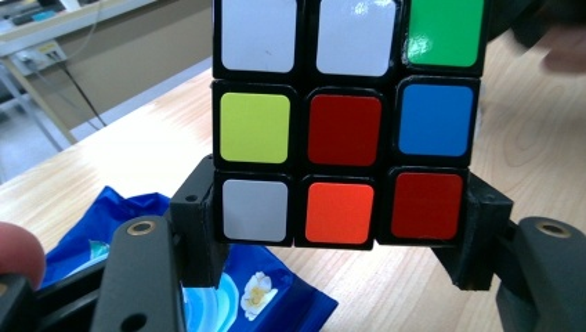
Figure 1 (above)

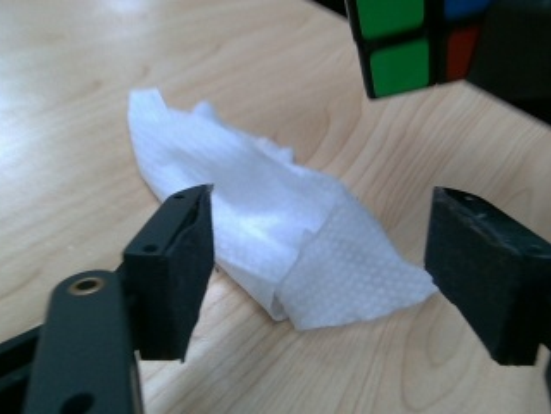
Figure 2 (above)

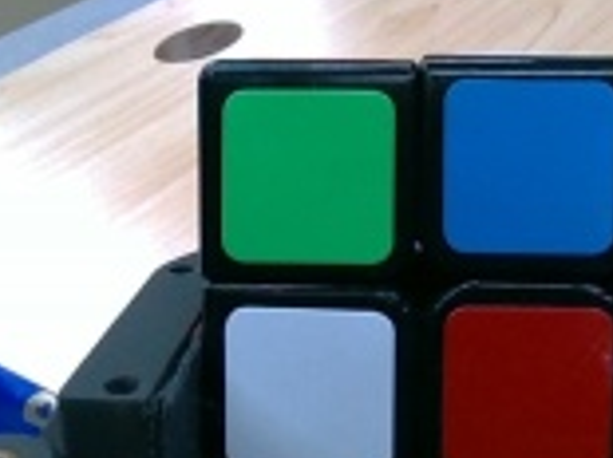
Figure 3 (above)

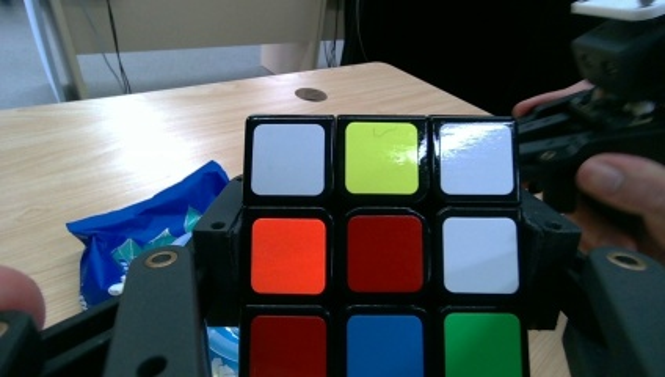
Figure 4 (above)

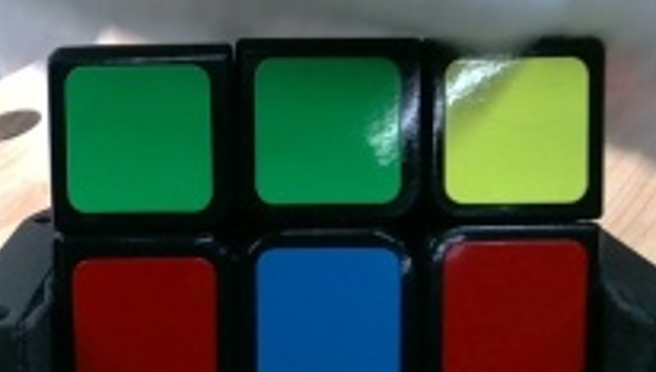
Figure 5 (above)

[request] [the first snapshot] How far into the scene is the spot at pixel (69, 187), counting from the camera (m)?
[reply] 0.330 m
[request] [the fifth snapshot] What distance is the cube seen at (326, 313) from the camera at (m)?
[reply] 0.075 m
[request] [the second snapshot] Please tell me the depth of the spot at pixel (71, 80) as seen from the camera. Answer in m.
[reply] 0.216 m
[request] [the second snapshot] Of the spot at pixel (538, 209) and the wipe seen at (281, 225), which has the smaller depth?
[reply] the wipe seen at (281, 225)
